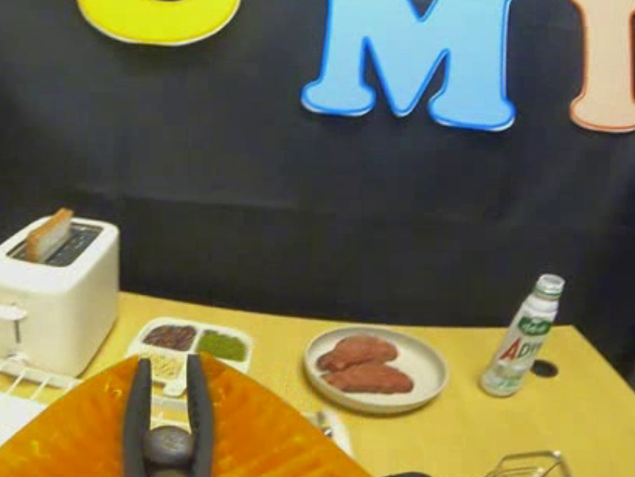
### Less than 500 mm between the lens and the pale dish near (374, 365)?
no

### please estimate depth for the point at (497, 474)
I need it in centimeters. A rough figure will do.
~50 cm

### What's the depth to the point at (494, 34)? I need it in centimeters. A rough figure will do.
~74 cm

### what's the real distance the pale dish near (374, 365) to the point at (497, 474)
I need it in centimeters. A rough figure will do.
~26 cm

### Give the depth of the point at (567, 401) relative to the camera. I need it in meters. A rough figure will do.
~0.66 m

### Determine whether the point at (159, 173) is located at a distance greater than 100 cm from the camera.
no

